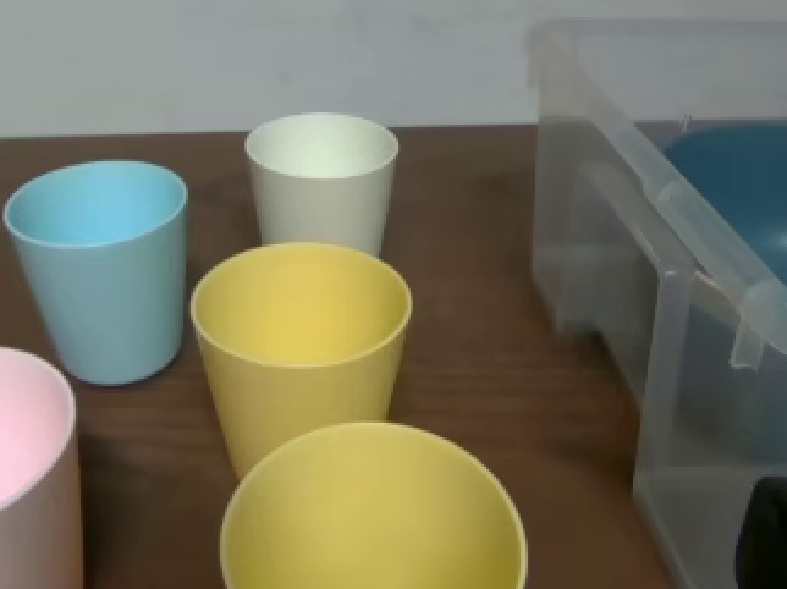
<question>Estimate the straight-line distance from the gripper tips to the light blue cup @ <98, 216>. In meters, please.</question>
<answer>0.296 meters</answer>
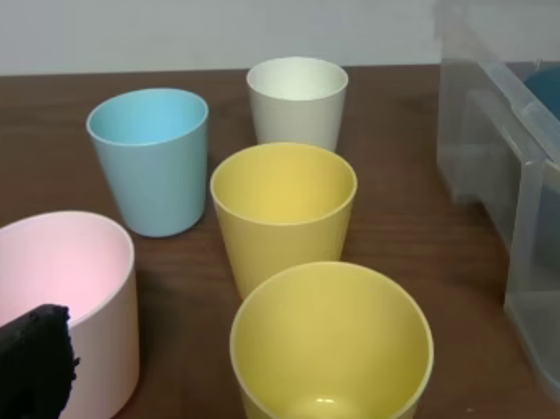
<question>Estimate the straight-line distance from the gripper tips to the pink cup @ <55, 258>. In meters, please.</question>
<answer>0.211 meters</answer>
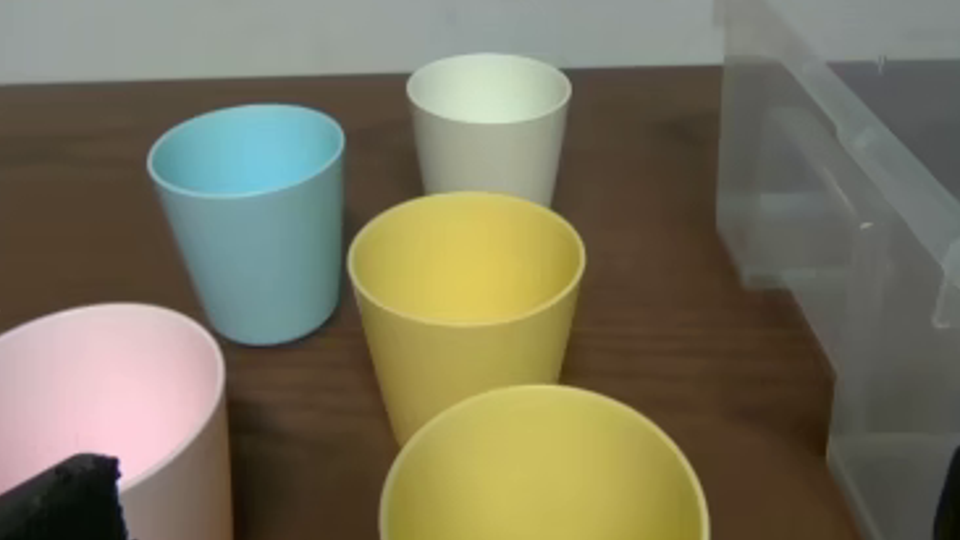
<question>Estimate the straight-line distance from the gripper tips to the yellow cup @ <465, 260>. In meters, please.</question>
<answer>0.223 meters</answer>
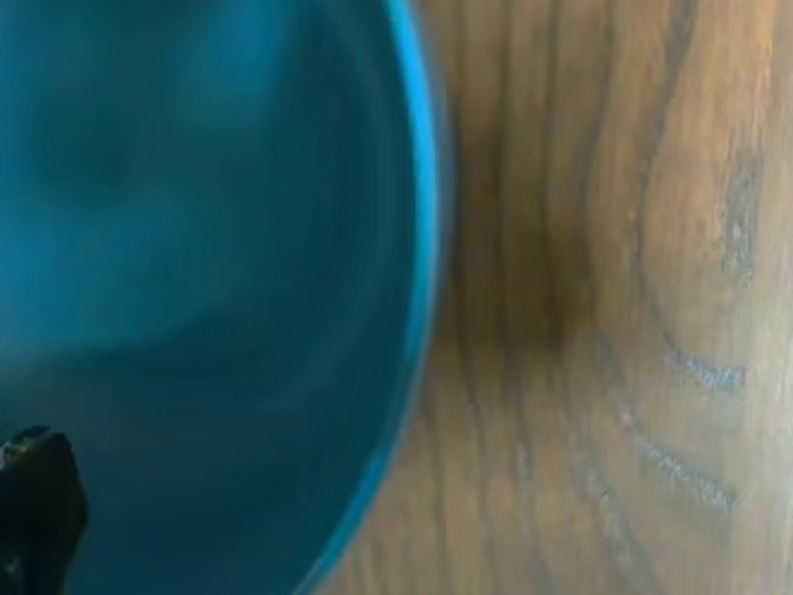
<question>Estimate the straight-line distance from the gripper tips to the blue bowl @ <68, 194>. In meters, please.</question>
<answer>0.128 meters</answer>
